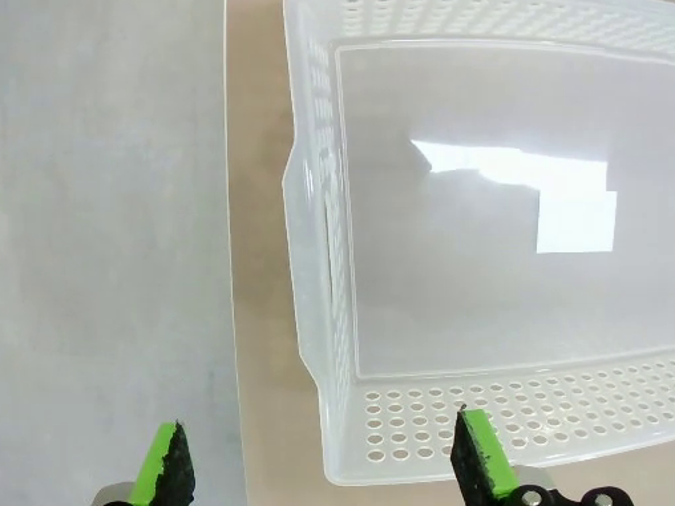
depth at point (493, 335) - 10.4 in.
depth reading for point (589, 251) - 9.8 in.
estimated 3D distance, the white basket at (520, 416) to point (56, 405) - 52.0 in.
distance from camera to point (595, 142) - 9.1 in.
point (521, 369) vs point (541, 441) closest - Point (541, 441).
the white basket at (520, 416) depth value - 9.2 in.
